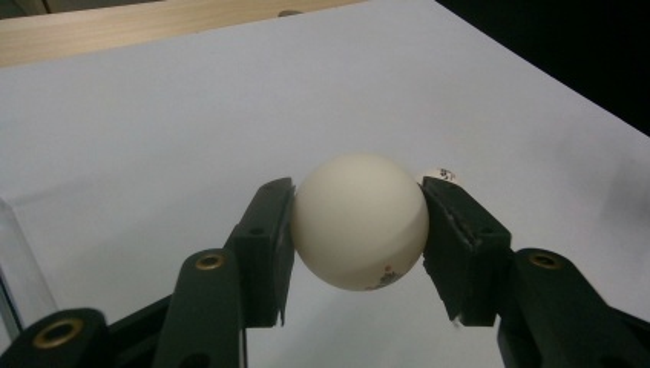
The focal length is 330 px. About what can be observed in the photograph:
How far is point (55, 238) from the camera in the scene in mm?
181

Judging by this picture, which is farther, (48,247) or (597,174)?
(597,174)

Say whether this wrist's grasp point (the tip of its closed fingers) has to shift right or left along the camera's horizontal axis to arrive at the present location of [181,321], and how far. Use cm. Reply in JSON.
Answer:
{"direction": "left", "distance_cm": 3.3}

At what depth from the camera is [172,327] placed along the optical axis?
5.1cm

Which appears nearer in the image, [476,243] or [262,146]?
[476,243]

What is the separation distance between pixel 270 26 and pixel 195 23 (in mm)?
88

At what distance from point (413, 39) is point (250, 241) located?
43.4 centimetres

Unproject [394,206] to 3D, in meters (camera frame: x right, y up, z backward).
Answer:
(0.015, -0.005, -0.069)

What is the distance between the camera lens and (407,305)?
20.9 cm

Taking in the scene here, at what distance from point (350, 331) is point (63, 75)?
10.92 inches

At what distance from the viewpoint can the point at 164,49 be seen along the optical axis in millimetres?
297

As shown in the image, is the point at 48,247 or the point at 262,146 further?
the point at 262,146

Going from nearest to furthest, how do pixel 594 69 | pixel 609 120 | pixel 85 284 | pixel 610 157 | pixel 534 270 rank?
pixel 534 270
pixel 85 284
pixel 610 157
pixel 609 120
pixel 594 69

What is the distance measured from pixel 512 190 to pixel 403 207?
278 mm

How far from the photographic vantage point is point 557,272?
2.40 inches

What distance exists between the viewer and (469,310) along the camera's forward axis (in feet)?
0.231

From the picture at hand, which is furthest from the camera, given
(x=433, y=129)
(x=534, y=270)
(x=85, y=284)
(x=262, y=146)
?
(x=433, y=129)

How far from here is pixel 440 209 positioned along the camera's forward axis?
75mm

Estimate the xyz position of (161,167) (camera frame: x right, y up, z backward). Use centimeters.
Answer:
(-11.0, 1.0, -22.4)

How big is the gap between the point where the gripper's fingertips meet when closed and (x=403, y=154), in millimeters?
193

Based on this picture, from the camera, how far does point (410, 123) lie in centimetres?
32.3

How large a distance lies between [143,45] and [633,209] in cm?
49.8

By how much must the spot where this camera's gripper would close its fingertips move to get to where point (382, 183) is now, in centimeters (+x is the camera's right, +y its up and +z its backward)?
(0.2, 0.7, 4.2)

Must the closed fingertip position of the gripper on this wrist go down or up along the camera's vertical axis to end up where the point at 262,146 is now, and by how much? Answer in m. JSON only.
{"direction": "up", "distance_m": 0.035}

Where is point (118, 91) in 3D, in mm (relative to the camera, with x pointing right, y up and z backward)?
(-159, 71, -255)

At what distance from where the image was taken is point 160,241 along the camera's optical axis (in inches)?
7.65

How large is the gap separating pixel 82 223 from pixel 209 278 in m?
0.173
